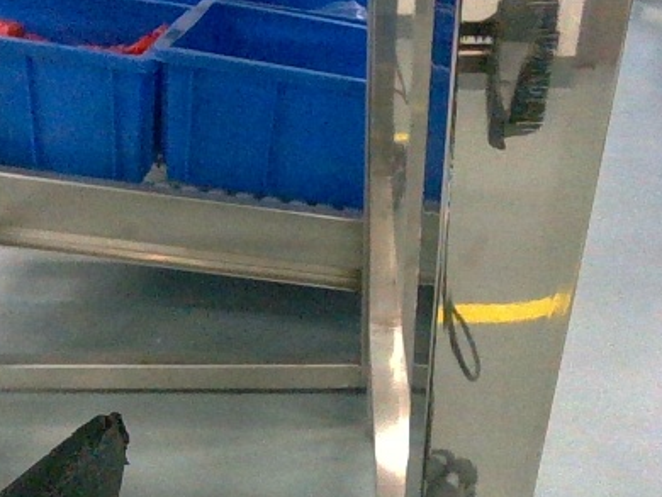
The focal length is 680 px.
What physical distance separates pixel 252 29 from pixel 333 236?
1.422ft

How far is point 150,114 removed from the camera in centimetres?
85.8

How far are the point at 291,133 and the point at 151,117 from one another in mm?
177

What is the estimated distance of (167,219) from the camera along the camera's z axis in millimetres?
859

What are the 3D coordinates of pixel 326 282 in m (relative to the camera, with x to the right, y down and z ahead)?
(-0.006, 0.047, 0.911)

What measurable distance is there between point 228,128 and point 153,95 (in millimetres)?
101

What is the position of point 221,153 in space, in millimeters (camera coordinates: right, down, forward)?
(-140, -120, 870)

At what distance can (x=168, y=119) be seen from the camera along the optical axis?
842mm

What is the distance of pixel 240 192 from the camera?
89.8 centimetres

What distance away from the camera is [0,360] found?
92.6 centimetres

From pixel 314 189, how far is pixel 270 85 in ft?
0.49

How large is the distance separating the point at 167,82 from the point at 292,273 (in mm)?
287

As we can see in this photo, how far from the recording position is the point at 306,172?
889mm

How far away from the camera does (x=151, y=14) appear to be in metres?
1.09

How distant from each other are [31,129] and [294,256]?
36.3 cm

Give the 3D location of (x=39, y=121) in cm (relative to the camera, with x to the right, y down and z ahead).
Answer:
(-35.9, -15.6, 84.2)

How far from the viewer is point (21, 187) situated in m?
0.83

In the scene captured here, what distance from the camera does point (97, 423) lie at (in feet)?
0.32
